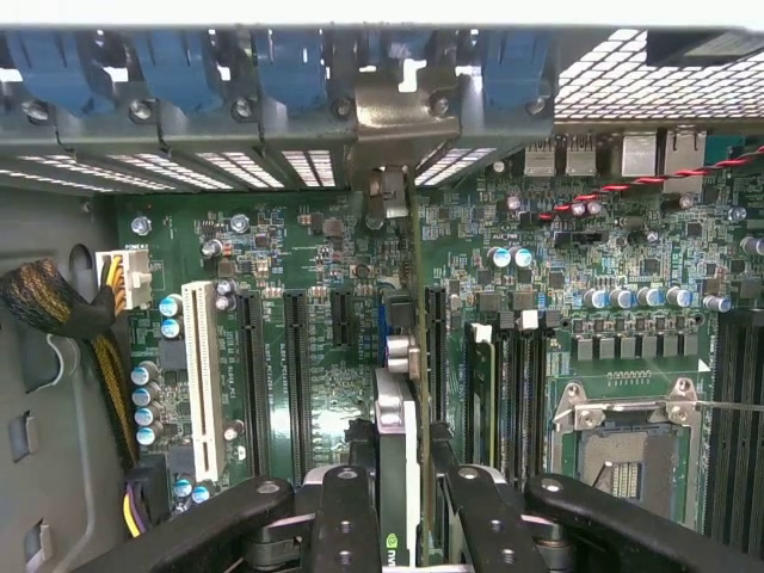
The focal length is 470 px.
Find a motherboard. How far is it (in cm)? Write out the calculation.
Pixel: (571, 321)
Opposite edges: (130, 346), (715, 352)
Span in the image = sqrt((715 - 130)^2 + (352 - 346)^2) = 585 px
Real span ≈ 27.5 cm
Distance from the camera = focal length * real span / span in the image = 470 * 27.5 / 585 = 22.1 cm
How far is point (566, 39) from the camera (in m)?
0.098
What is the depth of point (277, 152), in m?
0.112
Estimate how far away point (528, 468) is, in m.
0.225
